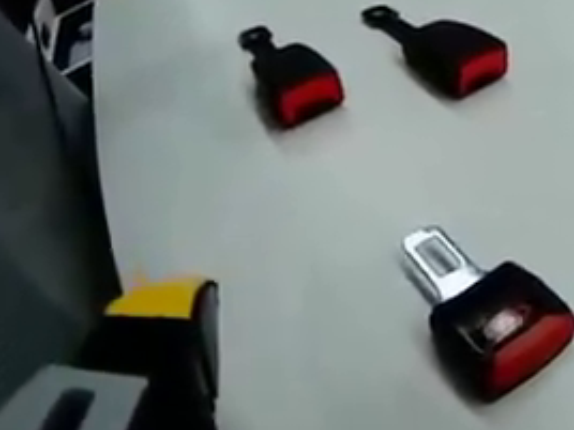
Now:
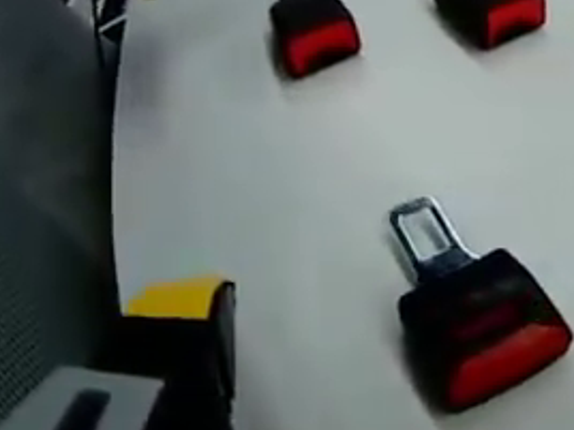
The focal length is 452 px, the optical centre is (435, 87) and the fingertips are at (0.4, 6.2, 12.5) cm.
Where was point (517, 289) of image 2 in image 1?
[529, 291]
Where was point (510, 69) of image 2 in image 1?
[481, 115]
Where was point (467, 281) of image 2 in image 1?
[485, 290]
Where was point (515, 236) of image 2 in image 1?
[512, 250]
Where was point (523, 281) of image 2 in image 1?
[532, 284]
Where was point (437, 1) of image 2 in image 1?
[406, 55]
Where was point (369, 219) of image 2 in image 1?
[382, 250]
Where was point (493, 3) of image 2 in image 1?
[463, 57]
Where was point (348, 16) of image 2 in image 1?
[331, 69]
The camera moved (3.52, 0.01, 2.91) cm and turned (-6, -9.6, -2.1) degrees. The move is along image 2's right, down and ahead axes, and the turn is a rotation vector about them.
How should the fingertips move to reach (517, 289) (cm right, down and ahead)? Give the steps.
Same point in image 1: (529, 291)
Lens distortion: significant, but it mostly cancels in the depth
Without the rotation = (529, 291) rotated by (6, 9.6, 2.1) degrees = (599, 249)
Parallax in x = 599 - 517 = 82 px
Pixels from centre = 599 - 435 = 164 px
Depth = (focal length * move right - pixels from centre * move ahead) / parallax = (452 * 3.52 - 164 * 2.91) / 82 = (1591.04 - 477.24) / 82 = 1113.8 / 82 = 13.6 cm
Right of the camera ≈ 2.7 cm
Down from the camera ≈ 6.6 cm
Offset = (right, down, depth) - fingertips = (2.7, 6.6, 13.6) - (0.4, 6.2, 12.5) = (2.3, 0.4, 1.1) cm
Between the fingers? maybe
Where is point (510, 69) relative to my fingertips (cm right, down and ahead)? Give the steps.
Same point in image 1: (481, 115)
Lens distortion: small
Without the rotation = (481, 115) rotated by (6, 9.6, 2.1) degrees = (559, 71)
Parallax in x = 559 - 510 = 49 px
Pixels from centre = 559 - 435 = 124 px
Depth = (focal length * move right - pixels from centre * move ahead) / parallax = (452 * 3.52 - 124 * 2.91) / 49 = (1591.04 - 360.84) / 49 = 1230.2 / 49 = 25.1 cm
Right of the camera = (x - centre x) * depth / focal length = (510 - 435) * 25.1 / 452 = 4.2 cm
Down from the camera = (y - centre y) * depth / focal length = (69 - 87) * 25.1 / 452 = -1.0 cm
Offset = (right, down, depth) - fingertips = (4.2, -1.0, 25.1) - (0.4, 6.2, 12.5) = (3.8, -7.2, 12.6) cm
Between the fingers? no
